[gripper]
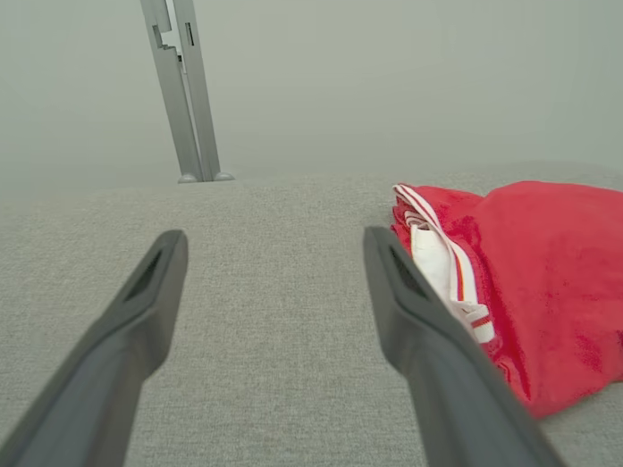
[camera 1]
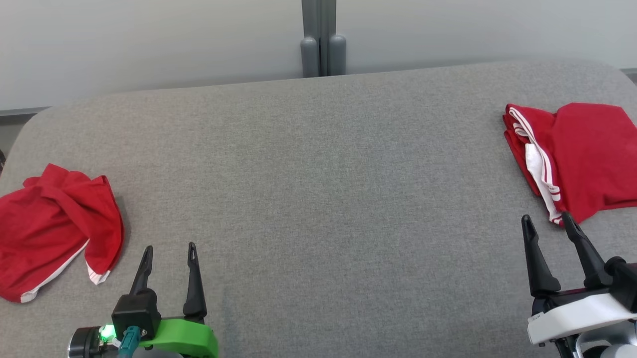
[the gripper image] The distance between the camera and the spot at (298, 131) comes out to 76.5 cm.
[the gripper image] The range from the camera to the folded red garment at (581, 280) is 29.6 cm.
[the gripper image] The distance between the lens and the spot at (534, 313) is 26.7 cm.
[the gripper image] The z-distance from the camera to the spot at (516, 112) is 76.3 cm.
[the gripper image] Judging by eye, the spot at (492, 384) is 7.2 cm from the camera.
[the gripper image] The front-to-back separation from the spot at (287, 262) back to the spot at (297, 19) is 31.1 cm.
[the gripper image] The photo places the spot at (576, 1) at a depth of 66.9 cm.
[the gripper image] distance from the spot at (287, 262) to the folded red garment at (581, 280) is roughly 19.4 cm
